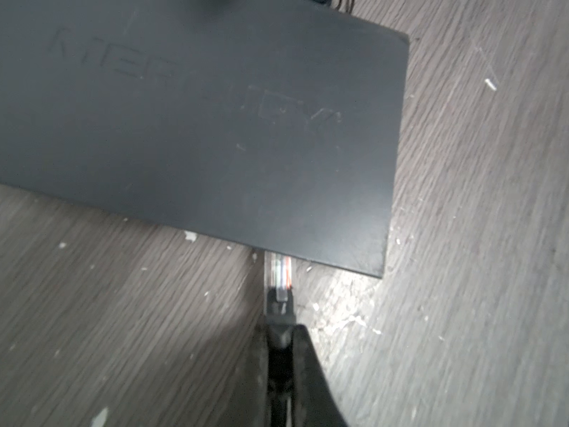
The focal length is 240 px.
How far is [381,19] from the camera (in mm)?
139

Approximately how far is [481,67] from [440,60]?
1.10 inches

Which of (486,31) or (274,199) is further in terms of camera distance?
(486,31)

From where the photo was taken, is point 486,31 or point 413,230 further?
point 486,31

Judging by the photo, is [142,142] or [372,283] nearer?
[142,142]

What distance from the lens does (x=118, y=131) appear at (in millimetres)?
86

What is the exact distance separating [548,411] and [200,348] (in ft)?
0.531

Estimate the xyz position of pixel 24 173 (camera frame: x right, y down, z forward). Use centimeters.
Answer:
(-8.9, -1.3, 7.8)

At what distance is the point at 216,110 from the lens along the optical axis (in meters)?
0.094

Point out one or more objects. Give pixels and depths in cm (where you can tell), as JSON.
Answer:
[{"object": "blk switch", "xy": [186, 129], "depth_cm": 9.1}, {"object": "clear plug", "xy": [278, 271]}]

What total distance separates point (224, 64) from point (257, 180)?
0.160 ft

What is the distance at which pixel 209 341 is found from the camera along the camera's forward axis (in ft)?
0.318

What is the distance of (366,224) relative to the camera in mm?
95

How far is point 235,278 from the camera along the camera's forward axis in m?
0.102

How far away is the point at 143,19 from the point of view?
9.4cm

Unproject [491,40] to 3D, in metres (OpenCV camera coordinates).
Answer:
(0.130, -0.102, 0.150)

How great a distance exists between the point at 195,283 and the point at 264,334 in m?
0.035

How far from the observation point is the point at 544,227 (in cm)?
13.4
